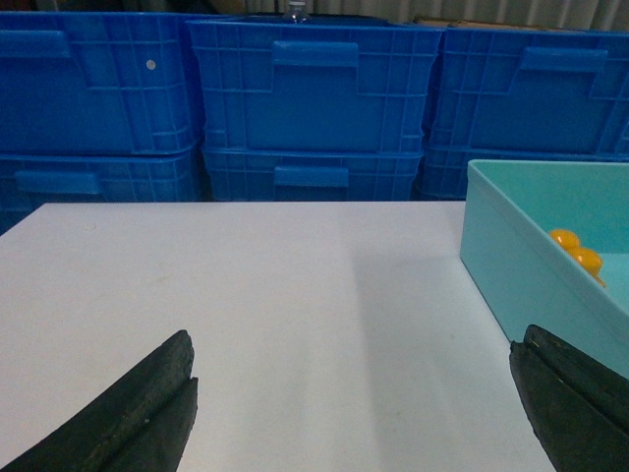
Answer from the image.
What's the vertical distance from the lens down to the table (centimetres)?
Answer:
22.2 centimeters
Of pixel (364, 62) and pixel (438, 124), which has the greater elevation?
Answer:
pixel (364, 62)
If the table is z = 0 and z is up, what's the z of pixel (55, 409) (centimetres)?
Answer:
0.0 centimeters
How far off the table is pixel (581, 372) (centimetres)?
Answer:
16.0 centimeters
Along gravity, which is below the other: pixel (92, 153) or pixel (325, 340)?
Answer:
pixel (325, 340)
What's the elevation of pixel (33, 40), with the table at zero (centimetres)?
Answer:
18.6 centimeters
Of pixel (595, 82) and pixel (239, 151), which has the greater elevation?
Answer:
pixel (595, 82)
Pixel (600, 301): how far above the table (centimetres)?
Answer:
9.7 centimeters
